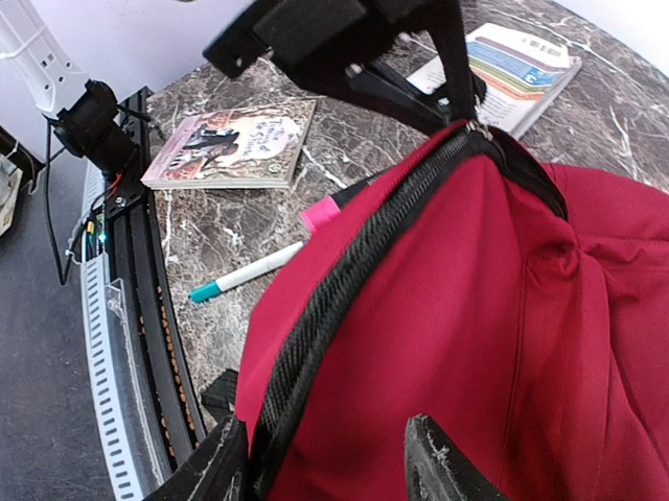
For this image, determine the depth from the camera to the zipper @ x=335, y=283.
~94 millimetres
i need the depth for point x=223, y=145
~397 millimetres
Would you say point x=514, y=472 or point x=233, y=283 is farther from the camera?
Point x=233, y=283
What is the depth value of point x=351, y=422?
~113 millimetres
